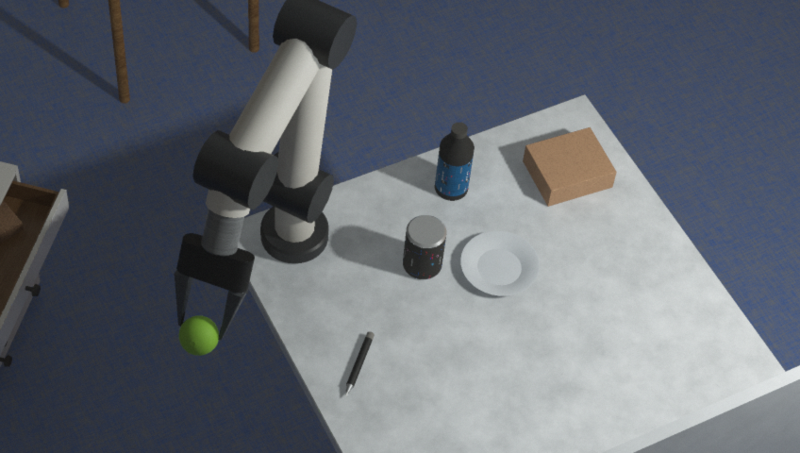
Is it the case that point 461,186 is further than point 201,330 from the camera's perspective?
Yes

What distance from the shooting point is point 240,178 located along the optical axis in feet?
9.04

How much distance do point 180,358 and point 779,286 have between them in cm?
147.9

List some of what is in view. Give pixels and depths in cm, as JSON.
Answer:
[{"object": "bottle", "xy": [454, 163], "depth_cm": 319.2}, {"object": "marker", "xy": [359, 361], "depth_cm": 304.4}]

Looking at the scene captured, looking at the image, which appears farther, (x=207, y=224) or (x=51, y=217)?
(x=51, y=217)

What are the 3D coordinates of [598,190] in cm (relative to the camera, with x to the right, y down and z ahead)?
(38.5, -7.0, 331.4)

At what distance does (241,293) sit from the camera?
2892 millimetres

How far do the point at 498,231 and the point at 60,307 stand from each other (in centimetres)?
131.3

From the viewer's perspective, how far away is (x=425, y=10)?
4.70 meters

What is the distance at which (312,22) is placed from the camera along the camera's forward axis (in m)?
2.78

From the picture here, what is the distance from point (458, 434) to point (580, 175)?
0.60 meters

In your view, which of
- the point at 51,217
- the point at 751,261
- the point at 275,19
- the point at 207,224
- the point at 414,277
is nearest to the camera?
the point at 207,224

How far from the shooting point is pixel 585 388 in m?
3.06

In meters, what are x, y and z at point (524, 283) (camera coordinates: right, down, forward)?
(0.230, 0.106, 3.166)

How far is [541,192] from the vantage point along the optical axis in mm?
3304

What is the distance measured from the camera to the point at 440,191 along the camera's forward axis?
10.747 ft

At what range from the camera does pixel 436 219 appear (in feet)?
10.23

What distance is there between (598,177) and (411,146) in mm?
1198
